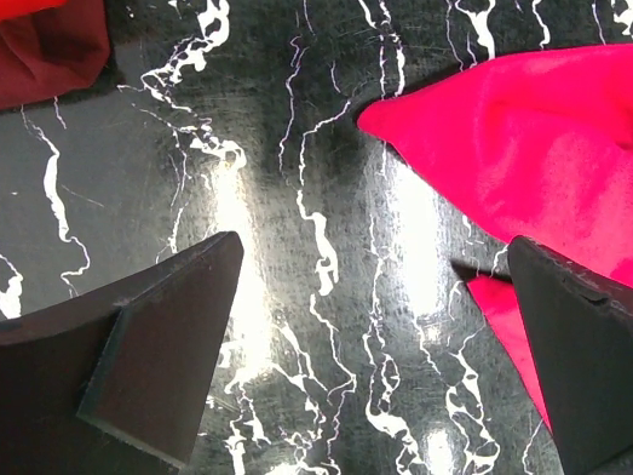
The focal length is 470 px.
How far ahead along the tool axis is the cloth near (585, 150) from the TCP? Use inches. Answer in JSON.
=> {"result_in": 3.9}
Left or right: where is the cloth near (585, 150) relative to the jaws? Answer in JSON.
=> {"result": "right"}
